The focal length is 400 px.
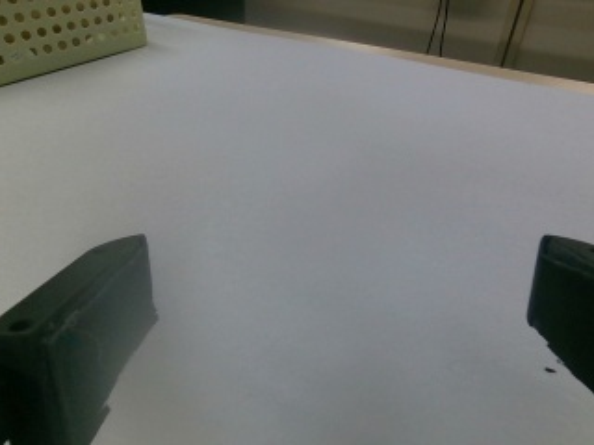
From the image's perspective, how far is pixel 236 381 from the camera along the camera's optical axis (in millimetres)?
150

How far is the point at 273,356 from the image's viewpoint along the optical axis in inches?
6.23

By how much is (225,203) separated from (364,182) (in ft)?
0.28

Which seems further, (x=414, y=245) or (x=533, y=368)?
(x=414, y=245)

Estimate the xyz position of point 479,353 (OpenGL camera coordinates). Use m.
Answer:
(0.072, -0.052, -0.157)

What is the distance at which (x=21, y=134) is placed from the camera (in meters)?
0.31

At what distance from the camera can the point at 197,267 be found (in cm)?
19.7

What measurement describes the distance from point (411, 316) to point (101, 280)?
13.5 cm

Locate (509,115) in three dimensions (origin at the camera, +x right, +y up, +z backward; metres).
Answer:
(0.171, 0.086, -0.319)

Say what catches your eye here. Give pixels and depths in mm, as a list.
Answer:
- basket (25, 38): 380 mm

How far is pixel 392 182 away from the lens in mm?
250

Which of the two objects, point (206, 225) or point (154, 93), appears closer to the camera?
point (206, 225)

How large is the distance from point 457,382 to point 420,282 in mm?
50

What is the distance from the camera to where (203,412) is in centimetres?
14.2

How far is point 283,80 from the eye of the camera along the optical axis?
386 millimetres

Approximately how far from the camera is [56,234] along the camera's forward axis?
217 mm

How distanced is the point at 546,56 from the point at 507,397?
1479 mm

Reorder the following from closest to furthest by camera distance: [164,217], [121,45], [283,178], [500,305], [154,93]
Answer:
[500,305], [164,217], [283,178], [154,93], [121,45]
